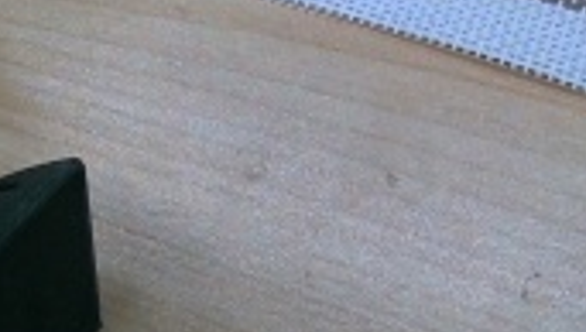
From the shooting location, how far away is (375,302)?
102 millimetres

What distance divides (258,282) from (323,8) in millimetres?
49

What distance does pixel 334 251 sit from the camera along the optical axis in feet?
0.35

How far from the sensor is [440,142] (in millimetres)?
113

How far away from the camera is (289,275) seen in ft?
0.34

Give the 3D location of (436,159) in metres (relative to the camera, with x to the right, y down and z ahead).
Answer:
(0.022, -0.001, 0.112)

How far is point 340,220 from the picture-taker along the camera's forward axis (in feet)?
0.35

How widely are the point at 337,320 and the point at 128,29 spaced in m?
0.06

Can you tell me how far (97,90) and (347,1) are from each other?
4.4 cm

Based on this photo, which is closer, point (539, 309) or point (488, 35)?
point (539, 309)

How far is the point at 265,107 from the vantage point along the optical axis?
0.12 meters

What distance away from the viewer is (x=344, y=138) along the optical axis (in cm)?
11.4

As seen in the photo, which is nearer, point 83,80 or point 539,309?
point 539,309

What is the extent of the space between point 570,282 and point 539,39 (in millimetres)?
42

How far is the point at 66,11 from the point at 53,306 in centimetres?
6.6

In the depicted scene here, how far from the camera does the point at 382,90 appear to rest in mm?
118

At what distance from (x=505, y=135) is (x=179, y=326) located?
5.6cm

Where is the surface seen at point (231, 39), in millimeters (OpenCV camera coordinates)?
(-10, -21, 124)

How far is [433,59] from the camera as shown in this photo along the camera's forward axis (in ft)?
0.40

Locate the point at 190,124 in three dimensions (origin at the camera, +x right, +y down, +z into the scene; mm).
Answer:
(-16, -6, 117)
